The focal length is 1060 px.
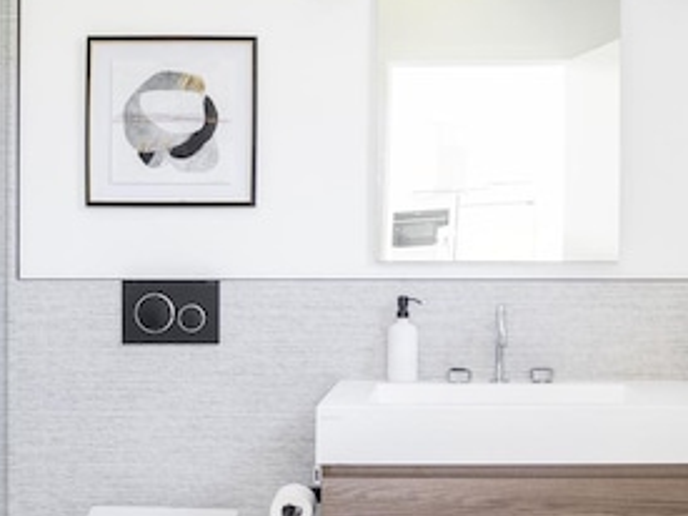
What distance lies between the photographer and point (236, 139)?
267cm

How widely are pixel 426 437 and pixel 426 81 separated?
94 cm

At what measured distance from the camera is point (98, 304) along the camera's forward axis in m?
2.70

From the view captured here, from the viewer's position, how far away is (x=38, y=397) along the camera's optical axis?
2721mm

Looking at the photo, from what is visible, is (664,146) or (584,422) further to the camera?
(664,146)

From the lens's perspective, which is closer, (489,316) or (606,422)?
(606,422)

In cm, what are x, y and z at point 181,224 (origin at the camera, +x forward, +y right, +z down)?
(269, -39, -8)

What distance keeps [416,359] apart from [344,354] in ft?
0.60

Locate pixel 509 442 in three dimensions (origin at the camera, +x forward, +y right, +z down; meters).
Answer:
(2.07, 0.33, 0.36)

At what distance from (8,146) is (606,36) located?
4.88 feet

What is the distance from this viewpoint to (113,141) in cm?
271

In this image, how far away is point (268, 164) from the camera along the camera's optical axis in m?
2.67

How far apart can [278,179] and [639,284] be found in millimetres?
925

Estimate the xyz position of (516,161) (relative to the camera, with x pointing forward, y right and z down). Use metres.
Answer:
(2.58, 0.42, -0.24)

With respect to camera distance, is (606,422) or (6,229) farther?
(6,229)

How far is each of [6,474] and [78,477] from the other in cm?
18

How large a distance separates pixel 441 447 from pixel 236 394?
2.38ft

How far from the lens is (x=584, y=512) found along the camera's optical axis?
204 centimetres

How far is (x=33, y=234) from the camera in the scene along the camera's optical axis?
8.99 feet

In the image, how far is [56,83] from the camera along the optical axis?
2.75m

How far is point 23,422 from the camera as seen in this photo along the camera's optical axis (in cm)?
272
